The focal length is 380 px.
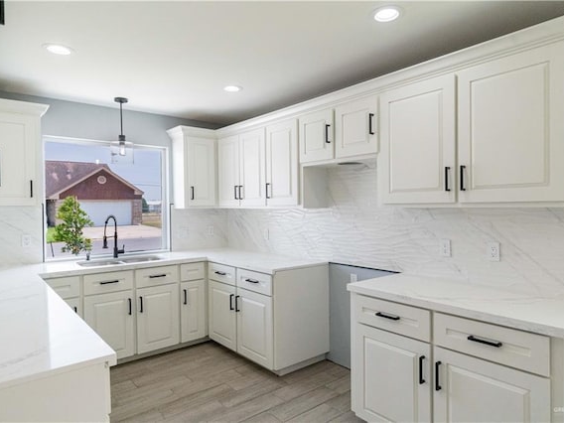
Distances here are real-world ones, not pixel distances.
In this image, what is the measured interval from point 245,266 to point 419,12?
2.32 metres

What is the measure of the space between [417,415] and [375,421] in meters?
0.31

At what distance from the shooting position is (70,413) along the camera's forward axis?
1315 millimetres

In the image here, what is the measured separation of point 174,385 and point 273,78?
103 inches

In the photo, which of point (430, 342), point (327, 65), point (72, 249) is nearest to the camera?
point (430, 342)

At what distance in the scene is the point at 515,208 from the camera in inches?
84.7

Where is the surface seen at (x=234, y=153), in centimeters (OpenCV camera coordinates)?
(-50, -62, 402)

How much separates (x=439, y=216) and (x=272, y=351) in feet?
5.54

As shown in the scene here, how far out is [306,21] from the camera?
83.4 inches

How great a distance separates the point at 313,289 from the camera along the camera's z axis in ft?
10.9

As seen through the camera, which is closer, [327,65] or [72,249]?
[327,65]

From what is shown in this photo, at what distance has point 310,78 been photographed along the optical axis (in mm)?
3084

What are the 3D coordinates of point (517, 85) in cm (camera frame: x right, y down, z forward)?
(119, -63, 187)

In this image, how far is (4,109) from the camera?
10.1ft

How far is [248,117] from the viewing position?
445cm

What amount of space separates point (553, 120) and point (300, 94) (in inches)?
86.5

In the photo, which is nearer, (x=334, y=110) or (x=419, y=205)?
(x=419, y=205)

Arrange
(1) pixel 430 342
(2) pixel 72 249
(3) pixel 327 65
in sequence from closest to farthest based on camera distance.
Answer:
(1) pixel 430 342
(3) pixel 327 65
(2) pixel 72 249

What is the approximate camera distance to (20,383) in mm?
1216

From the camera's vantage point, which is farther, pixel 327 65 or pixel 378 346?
pixel 327 65

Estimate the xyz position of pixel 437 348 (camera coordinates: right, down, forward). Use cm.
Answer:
(82, 72, 197)

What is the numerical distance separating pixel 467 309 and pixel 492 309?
12cm

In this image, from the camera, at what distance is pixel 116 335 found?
3.42 metres
